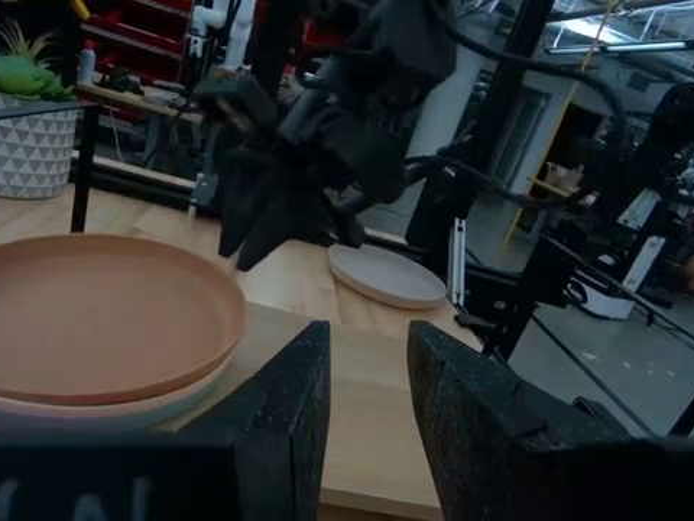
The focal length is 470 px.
### Using depth, how far is point (399, 468) from point (629, 39) in mm?
Looks like 4737 millimeters.

### How much distance separates the camera from point (125, 194) in mm?
Roughly 736 millimeters from the viewpoint.

### what depth is point (600, 310) at
(in mm)
Looks like 3407 millimeters.

### How far is point (482, 306) away from point (433, 281) in mm?
89 millimeters or so.

### Is point (433, 281) out past 600 millimeters from the camera?
Yep

### Please compute the straight-line distance between point (600, 310) and point (474, 430). (in mm)
Around 3811 millimeters, point to point.

